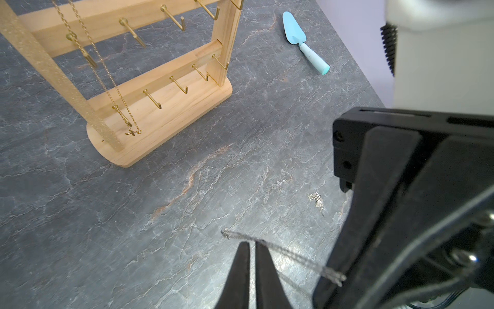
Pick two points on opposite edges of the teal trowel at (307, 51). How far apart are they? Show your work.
Real size ≈ 19.3 cm
Edge pixels: (282, 17), (324, 74)
Size in the image = √((324 − 282)² + (74 − 17)²) = 71 px
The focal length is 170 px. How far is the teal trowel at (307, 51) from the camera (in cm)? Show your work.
Distance = focal length × real size ÷ size in the image = 170 × 19.3 ÷ 71 = 46.2 cm
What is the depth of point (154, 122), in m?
0.29
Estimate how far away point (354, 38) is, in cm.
56.8
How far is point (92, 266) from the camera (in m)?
0.22
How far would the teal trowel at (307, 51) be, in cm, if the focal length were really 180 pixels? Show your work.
Distance = focal length × real size ÷ size in the image = 180 × 19.3 ÷ 71 = 48.9 cm
